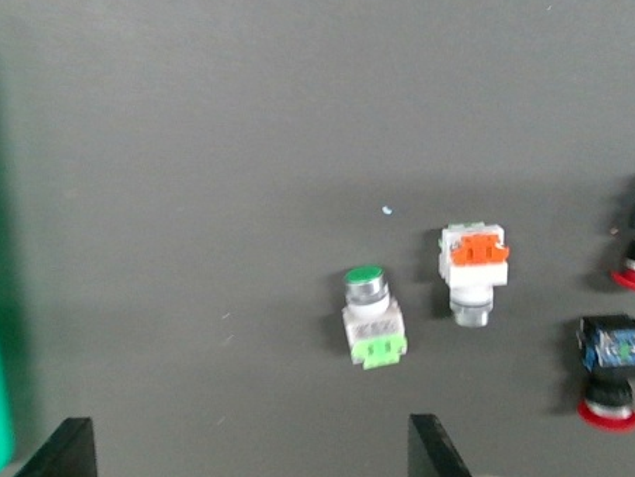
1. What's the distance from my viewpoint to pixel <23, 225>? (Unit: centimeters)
35.3 cm
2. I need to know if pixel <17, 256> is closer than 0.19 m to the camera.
no
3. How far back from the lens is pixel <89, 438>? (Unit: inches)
5.7 in
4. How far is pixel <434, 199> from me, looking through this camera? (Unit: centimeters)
36.3 cm
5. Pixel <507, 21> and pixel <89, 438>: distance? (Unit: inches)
12.4 in
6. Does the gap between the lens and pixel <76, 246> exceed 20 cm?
yes
